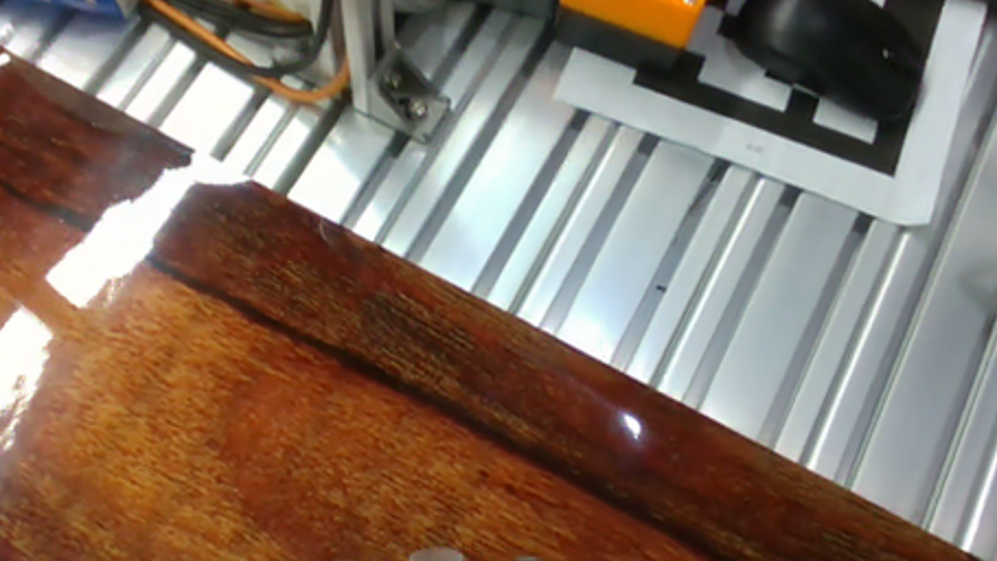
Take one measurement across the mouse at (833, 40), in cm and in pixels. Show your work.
Real size ≈ 10.2 cm
Edges: (745, 3), (921, 77)
Size in pixels = √((921 − 745)² + (77 − 3)²) = 191 px
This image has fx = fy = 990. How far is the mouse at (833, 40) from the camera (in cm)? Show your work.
Distance = focal length × real size / size in pixels = 990 × 10.2 / 191 = 52.9 cm
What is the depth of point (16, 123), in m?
0.530
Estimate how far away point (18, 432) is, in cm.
47.4
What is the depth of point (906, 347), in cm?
50.6
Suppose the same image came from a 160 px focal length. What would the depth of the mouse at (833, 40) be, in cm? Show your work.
Distance = focal length × real size / size in pixels = 160 × 10.2 / 191 = 8.5 cm
